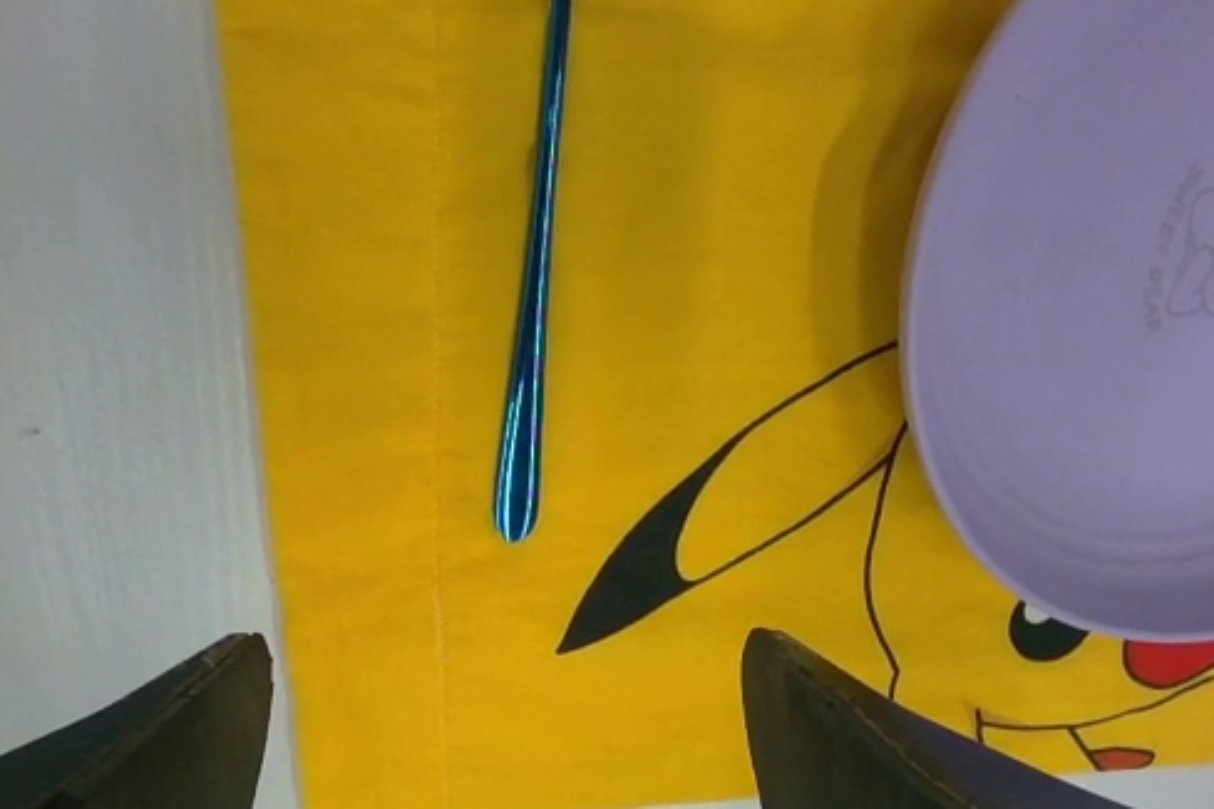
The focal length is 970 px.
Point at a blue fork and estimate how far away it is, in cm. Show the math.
Location: (520, 467)
Edges: (514, 542), (549, 5)
Span in pixels = √((549 - 514)² + (542 - 5)²) = 538 px
True span ≈ 12.3 cm
Distance from the camera = focal length · true span / span in pixels = 970 · 12.3 / 538 = 22.2 cm
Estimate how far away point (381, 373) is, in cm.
22.9
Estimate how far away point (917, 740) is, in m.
0.098
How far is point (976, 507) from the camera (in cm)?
23.9
